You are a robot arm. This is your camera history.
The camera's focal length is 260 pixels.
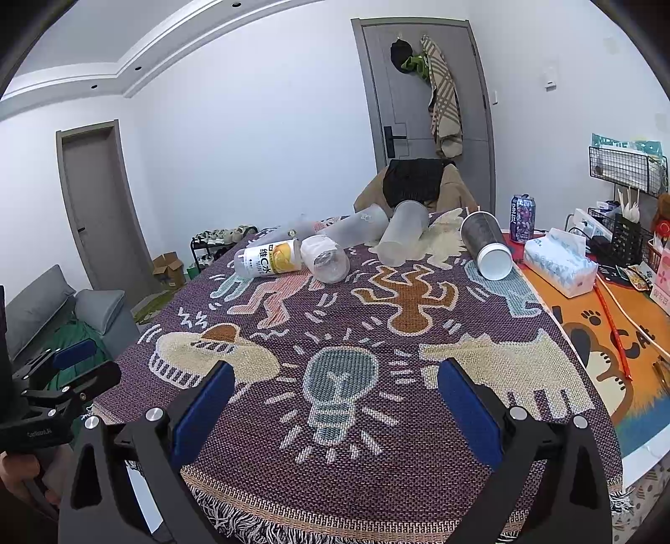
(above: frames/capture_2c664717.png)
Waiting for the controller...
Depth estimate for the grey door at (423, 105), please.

About 1362 mm.

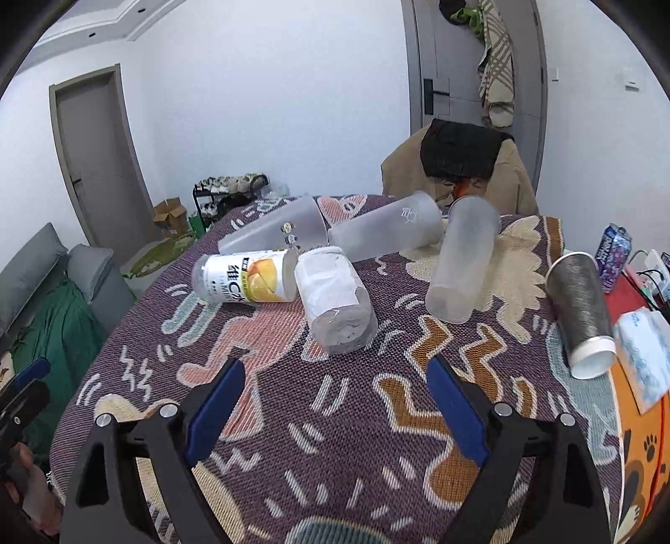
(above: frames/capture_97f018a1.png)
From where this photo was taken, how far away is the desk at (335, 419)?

195 mm from the camera.

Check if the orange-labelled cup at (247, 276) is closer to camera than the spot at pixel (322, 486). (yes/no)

no

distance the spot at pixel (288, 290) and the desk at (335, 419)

That's roughly 147 mm.

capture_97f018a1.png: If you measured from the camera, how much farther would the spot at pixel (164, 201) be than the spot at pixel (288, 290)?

It's 1853 mm farther away.

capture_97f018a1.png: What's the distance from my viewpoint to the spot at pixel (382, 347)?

I'd say 248 mm.

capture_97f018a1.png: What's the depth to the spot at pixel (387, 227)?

Looks like 340 mm.

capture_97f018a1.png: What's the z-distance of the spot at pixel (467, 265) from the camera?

Roughly 260 mm.

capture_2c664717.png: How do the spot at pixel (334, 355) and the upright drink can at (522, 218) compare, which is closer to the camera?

The spot at pixel (334, 355), by the look of it.

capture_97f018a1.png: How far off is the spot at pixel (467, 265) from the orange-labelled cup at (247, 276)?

They're about 245 mm apart.

